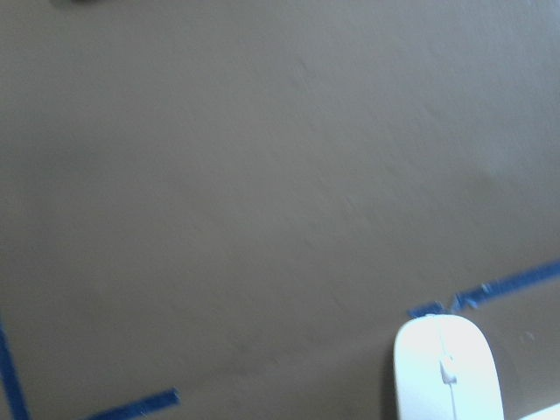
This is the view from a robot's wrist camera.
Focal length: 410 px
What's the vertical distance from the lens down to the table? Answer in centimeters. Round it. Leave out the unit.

25

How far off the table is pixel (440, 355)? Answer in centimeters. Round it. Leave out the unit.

2

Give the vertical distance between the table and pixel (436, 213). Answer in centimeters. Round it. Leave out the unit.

0

